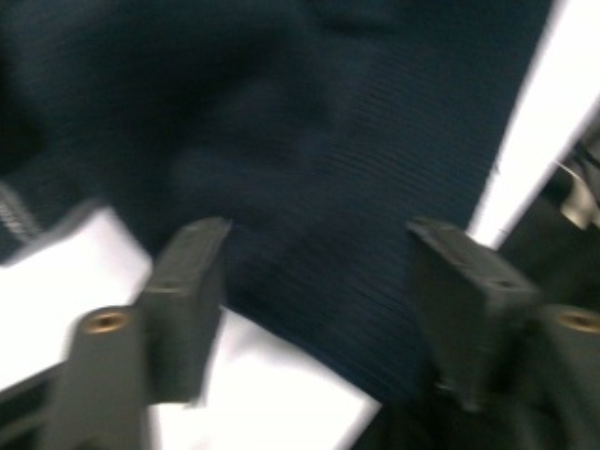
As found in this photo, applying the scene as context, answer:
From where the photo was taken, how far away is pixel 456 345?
7.8cm

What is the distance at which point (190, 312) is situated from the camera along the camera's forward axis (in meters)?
0.068

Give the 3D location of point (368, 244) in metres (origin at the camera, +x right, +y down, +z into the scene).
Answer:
(0.023, 0.007, 0.137)

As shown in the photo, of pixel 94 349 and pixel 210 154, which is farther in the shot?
pixel 210 154

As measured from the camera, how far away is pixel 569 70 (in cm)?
22.0

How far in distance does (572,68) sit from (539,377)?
217mm

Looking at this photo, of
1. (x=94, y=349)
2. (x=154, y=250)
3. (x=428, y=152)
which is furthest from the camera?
(x=428, y=152)

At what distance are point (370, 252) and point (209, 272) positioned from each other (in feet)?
0.234

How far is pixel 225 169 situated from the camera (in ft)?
0.453

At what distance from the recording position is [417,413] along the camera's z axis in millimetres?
139

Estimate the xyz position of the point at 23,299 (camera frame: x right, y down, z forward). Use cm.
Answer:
(-9.9, 2.6, 13.9)

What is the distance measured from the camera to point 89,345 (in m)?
0.059

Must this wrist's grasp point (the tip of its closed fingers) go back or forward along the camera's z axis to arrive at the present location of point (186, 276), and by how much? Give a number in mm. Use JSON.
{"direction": "back", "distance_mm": 42}

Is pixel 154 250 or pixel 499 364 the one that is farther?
pixel 154 250

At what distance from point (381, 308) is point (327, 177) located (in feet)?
0.173

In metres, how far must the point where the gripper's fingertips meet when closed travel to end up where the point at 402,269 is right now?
0.038

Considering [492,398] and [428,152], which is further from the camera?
[428,152]

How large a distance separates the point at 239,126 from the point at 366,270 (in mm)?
67

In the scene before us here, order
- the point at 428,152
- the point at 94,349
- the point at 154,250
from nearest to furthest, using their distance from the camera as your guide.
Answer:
the point at 94,349, the point at 154,250, the point at 428,152

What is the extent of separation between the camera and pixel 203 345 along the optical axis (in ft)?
0.244

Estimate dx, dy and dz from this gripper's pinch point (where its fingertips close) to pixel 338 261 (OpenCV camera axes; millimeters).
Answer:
(9, 4, 17)

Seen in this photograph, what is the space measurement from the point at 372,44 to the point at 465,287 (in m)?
0.148

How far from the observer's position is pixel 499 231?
178 mm

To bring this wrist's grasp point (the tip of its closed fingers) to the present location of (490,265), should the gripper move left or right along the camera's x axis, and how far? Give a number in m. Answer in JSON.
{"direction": "right", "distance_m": 0.033}

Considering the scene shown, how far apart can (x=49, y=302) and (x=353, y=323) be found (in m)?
0.107

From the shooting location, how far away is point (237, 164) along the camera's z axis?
0.141 meters

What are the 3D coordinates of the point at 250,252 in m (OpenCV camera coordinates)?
(-0.015, 0.008, 0.123)
